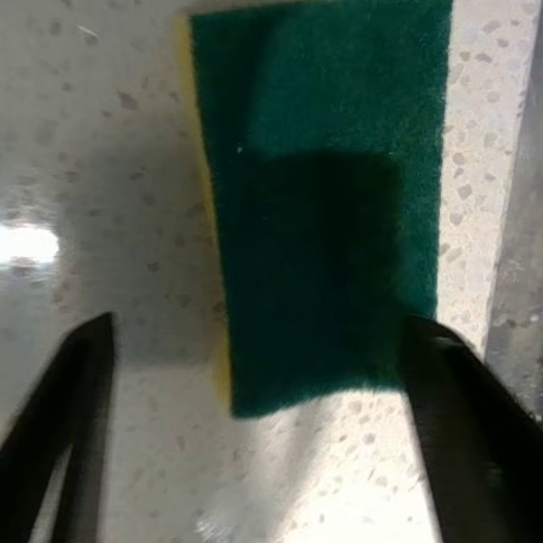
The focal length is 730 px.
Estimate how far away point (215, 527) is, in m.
0.215
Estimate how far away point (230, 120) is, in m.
0.160
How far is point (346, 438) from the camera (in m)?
0.210
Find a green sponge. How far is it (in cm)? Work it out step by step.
Position in the image: (319, 72)
Edges: (314, 1), (366, 388)
Size in the image = sqrt((366 - 314)^2 + (388 - 1)^2) = 390 px
Real size ≈ 9.0 cm
Distance from the camera = focal length * real size / size in the image = 730 * 9.0 / 390 = 16.8 cm
